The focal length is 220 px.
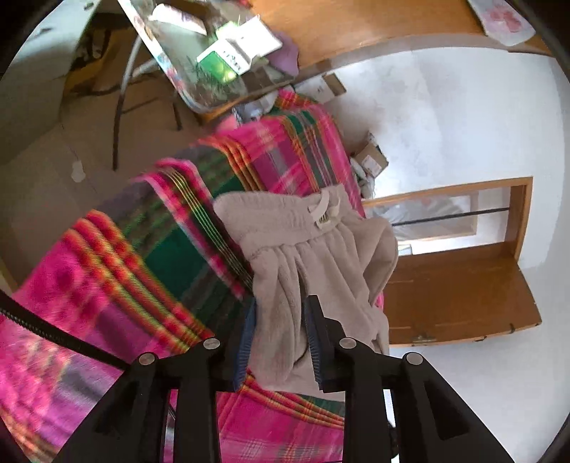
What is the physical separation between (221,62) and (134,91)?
0.618m

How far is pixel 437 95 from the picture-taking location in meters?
0.843

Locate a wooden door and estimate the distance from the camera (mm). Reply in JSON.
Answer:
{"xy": [460, 292], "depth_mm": 1321}

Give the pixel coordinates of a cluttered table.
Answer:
[228,53]

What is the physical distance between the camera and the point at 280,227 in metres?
0.198

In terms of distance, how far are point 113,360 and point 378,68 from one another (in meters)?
1.522

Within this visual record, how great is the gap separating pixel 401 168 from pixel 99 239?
1.575 metres

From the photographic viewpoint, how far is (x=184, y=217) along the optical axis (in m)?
0.141

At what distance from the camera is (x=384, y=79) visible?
93.1 centimetres

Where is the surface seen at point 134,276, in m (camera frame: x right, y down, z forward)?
(-0.086, 0.019, 0.105)

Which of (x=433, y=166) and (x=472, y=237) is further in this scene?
(x=472, y=237)

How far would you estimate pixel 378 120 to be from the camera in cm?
112.9

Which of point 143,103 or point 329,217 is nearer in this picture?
point 329,217

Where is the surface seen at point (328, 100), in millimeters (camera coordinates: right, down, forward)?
(260, -833, 1054)

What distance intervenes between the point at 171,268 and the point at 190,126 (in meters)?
1.062

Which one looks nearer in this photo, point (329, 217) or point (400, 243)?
point (329, 217)

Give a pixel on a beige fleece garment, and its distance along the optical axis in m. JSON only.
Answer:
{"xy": [314, 249], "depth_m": 0.233}

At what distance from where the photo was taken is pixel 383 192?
1445mm

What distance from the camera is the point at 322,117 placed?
0.422m

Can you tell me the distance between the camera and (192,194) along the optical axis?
14.7 centimetres
